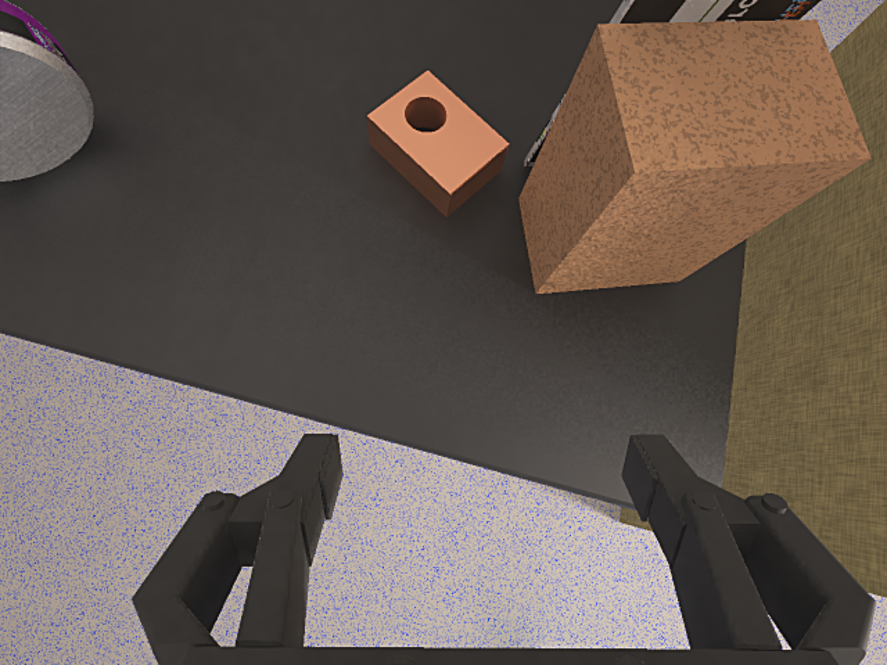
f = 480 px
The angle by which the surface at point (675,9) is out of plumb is 10°.
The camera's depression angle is 74°.
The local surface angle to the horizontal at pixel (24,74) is 90°.
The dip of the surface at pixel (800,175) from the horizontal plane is 90°.
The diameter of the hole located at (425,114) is 2.3 centimeters.
